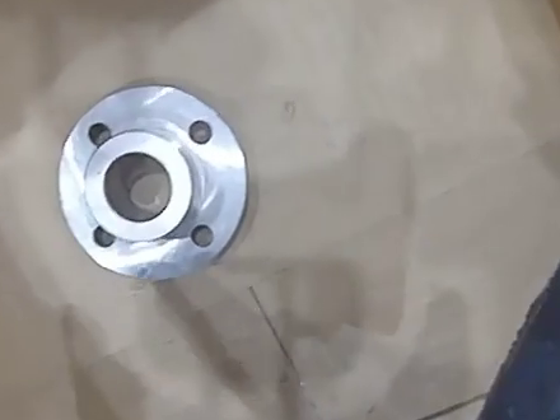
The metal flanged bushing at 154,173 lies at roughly 18.6 centimeters from the camera.
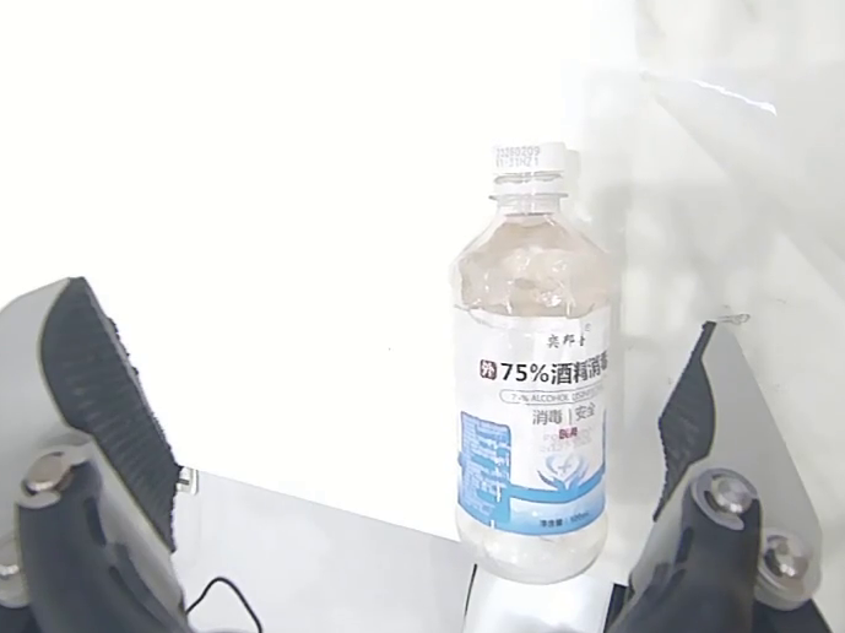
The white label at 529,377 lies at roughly 22.1 centimeters from the camera.
